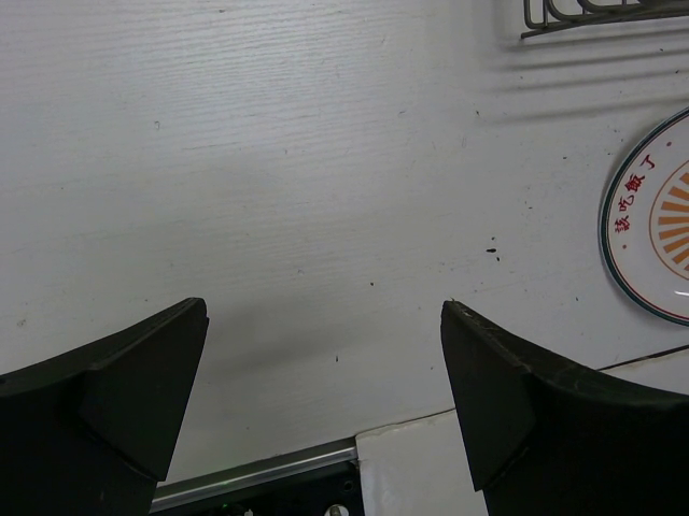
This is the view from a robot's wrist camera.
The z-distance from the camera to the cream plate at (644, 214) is 13.1 inches.
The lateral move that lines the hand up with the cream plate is 9.8 inches right.
